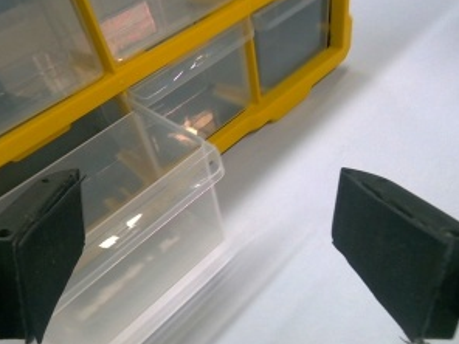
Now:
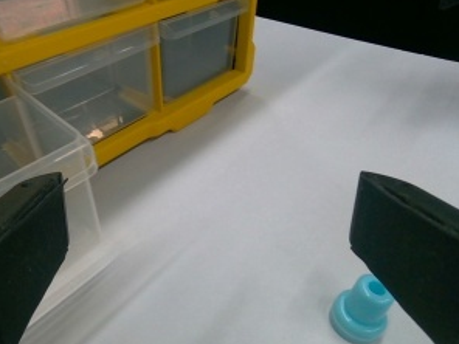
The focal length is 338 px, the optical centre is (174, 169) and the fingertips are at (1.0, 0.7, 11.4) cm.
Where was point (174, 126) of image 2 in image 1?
[274, 116]
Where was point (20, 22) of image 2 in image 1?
[122, 42]
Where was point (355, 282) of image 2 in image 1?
out of view
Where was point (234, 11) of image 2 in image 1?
out of view
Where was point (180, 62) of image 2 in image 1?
[274, 51]
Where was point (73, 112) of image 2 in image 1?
[172, 116]
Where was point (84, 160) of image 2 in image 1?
[211, 165]
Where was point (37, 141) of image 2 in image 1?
[153, 149]
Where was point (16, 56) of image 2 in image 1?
[130, 74]
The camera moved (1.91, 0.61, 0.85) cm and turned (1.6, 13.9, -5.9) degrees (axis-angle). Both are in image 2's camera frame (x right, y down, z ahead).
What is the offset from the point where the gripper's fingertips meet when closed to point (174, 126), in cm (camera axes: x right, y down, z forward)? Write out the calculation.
Same point in image 1: (274, 116)
Lens distortion: small, but the parallax is too slight for a reliable depth
Depth by eye ≈ 32.5 cm
Right of the camera = (x − centre x) × depth / focal length = (174 − 174) × 32.5 / 338 = 0.0 cm
Down from the camera = (y − centre y) × depth / focal length = (126 − 169) × 32.5 / 338 = -4.1 cm
Offset = (right, down, depth) − fingertips = (0.0, -4.1, 32.5) − (1.0, 0.7, 11.4) = (-1.0, -4.8, 21.1) cm
Between the fingers? no
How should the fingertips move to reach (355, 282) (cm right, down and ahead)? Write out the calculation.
Same point in image 1: out of view, so can't triangulate
Depth by eye ≈ 17.4 cm
Right of the camera = (x − centre x) × depth / focal length = (355 − 174) × 17.4 / 338 = 9.3 cm
Down from the camera = (y − centre y) × depth / focal length = (282 − 169) × 17.4 / 338 = 5.8 cm
Offset = (right, down, depth) − fingertips = (9.3, 5.8, 17.4) − (1.0, 0.7, 11.4) = (8.3, 5.1, 6.0) cm
Between the fingers? no
